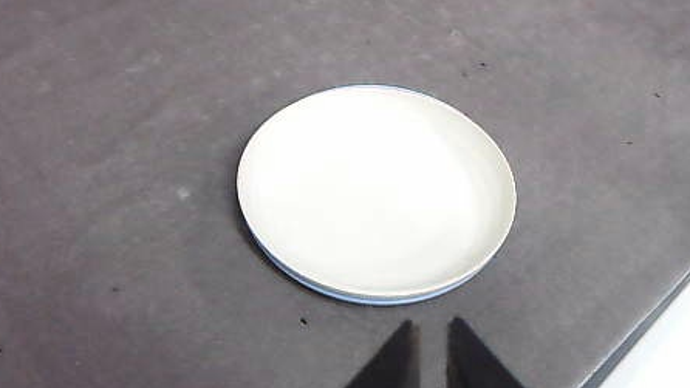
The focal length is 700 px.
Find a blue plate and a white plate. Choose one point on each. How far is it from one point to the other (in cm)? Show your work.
Blue plate: pixel (331, 291), depth ~ 48.0 cm
White plate: pixel (376, 189), depth ~ 53.7 cm
Difference in the image plane ~ 7.3 cm
Depth difference = 53.7 - 48.0 = 5.7 cm
Total distance = sqrt(difference in the image plane**2 + depth difference**2) = sqrt(7.3**2 + 5.7**2) = 9.3 cm
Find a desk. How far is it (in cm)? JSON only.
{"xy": [113, 33], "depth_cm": 60.4}
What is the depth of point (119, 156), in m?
0.53
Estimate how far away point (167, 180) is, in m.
0.52
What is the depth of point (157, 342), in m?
0.45
